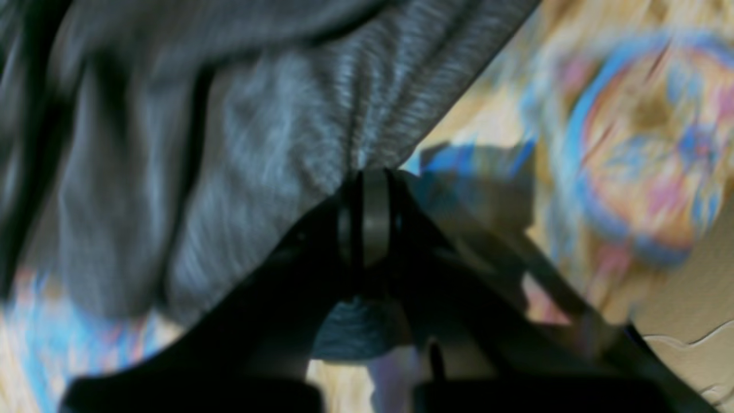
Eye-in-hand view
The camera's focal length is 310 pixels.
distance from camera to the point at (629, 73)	4.1 inches.
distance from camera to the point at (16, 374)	5.2 inches.
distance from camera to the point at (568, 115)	4.3 inches.
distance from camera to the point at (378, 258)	3.7 inches.
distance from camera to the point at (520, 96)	4.2 inches.
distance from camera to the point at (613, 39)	4.0 inches.
